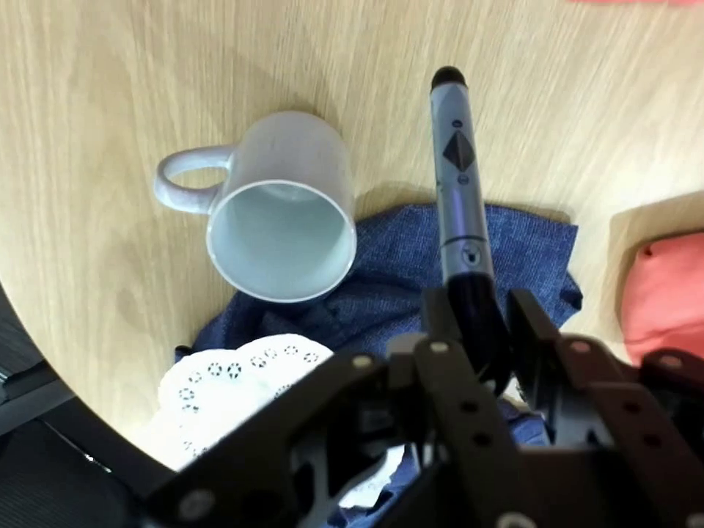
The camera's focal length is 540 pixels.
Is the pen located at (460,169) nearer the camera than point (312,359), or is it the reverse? The pen located at (460,169).
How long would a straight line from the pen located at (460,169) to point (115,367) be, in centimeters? 47.0 cm.
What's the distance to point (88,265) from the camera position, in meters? 0.472 m.
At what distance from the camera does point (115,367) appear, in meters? 0.547 m.
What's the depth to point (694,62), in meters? 0.390 m.
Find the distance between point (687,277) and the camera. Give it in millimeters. 464 mm.
